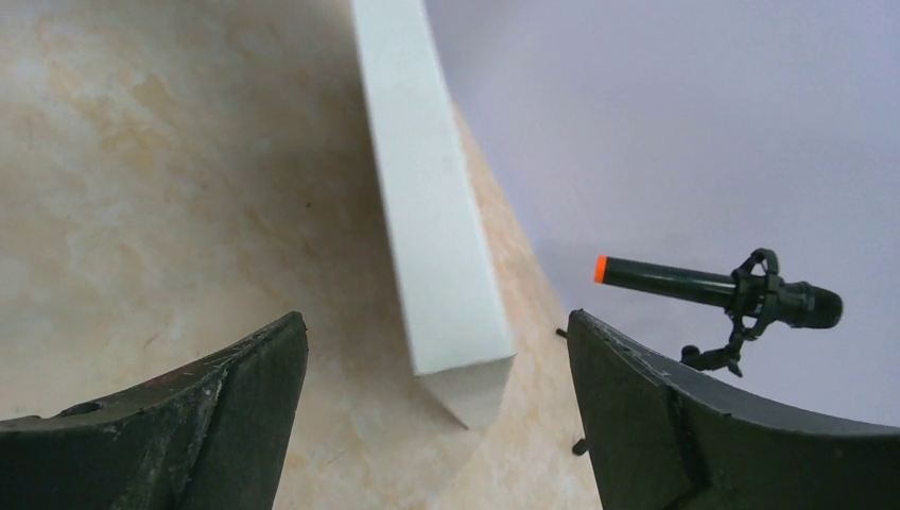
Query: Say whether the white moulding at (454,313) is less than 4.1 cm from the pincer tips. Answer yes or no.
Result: Yes.
